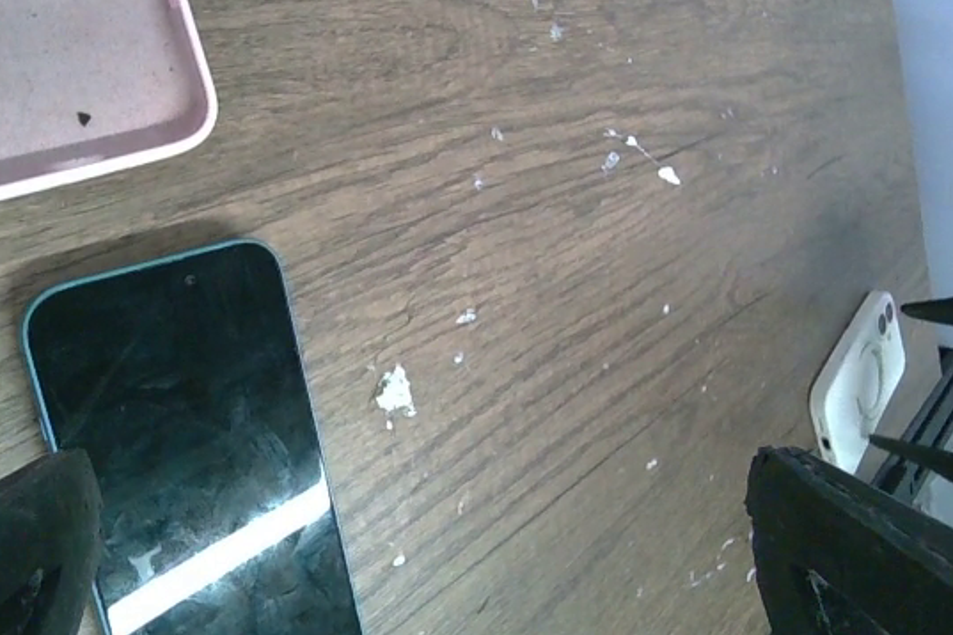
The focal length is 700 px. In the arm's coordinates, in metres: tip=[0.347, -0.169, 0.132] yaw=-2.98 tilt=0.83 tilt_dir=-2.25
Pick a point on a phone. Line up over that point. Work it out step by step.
Phone: at (167, 368)
Going straight down, the gripper lands at: (149, 402)
Gap right in the picture ≈ 0.005 m
Gap up in the picture ≈ 0.008 m
Picture right, in the arm's axes = (cos(yaw), sin(yaw)) = (cos(-2.98), sin(-2.98)) = (-0.987, -0.161)
Picture up, in the arm's axes = (-sin(yaw), cos(yaw)) = (0.161, -0.987)
Move = gap right × picture right + gap up × picture up = 0.005 × (-0.987, -0.161) + 0.008 × (0.161, -0.987) = (-0.004, -0.009) m
Target = tip + move = (0.347, -0.169) + (-0.004, -0.009) = (0.343, -0.178) m
Distance to move = √((-0.004)² + (-0.009)²) = 0.010 m
Lined up before the move (within 0.02 m)? 0.010 < 0.02, so yes
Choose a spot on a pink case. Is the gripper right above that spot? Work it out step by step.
Pink case: at (22, 31)
Going straight down, the gripper lands at: (149, 402)
Gap right in the picture ≈ -0.032 m
Gap up in the picture ≈ 0.094 m
Picture right, in the arm's axes = (cos(yaw), sin(yaw)) = (cos(-2.98), sin(-2.98)) = (-0.987, -0.161)
Picture up, in the arm's axes = (-sin(yaw), cos(yaw)) = (0.161, -0.987)
Move = gap right × picture right + gap up × picture up = -0.032 × (-0.987, -0.161) + 0.094 × (0.161, -0.987) = (0.047, -0.088) m
Target = tip + move = (0.347, -0.169) + (0.047, -0.088) = (0.394, -0.257) m
Distance to move = √(0.047² + (-0.088)²) = 0.100 m
Lined up (within 0.02 m)? 0.100 ≥ 0.02, so no
